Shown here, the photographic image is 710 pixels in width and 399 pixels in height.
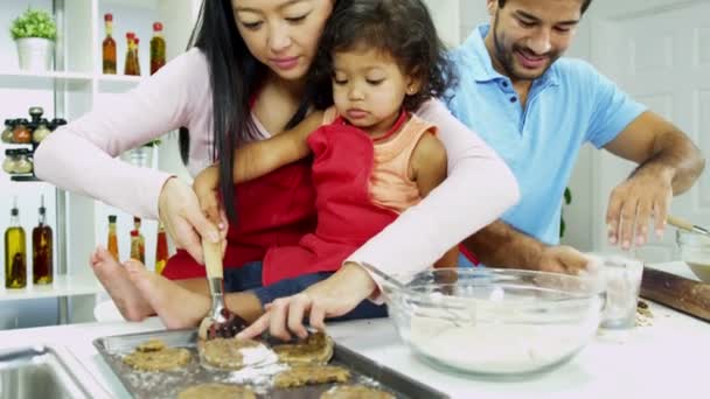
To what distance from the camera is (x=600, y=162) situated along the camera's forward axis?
418cm

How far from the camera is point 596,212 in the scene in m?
4.20

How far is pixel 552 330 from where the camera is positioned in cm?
72

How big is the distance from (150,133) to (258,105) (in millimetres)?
217

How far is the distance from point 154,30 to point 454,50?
1.52 metres

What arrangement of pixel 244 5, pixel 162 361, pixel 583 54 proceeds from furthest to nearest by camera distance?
1. pixel 583 54
2. pixel 244 5
3. pixel 162 361

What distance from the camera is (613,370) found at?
78cm

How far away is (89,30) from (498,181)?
208cm

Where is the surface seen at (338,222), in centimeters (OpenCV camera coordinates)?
(-3, 4, 121)

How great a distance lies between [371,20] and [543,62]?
63cm

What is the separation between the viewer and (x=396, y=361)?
801mm

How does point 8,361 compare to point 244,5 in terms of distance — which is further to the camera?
point 244,5

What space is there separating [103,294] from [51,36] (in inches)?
39.6

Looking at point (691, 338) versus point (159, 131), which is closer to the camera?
point (691, 338)

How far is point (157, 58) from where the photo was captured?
9.44ft

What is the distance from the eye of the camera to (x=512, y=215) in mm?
1737

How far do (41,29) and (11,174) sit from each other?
57cm

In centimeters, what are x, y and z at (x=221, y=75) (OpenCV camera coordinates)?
(-24, -23, 125)

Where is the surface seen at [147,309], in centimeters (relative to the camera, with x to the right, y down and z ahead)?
(-31, 17, 103)

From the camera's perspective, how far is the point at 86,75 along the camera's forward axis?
8.50 feet

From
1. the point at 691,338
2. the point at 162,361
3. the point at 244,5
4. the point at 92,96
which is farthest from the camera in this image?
the point at 92,96

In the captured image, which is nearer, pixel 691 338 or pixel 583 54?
pixel 691 338

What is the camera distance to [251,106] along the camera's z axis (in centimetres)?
133
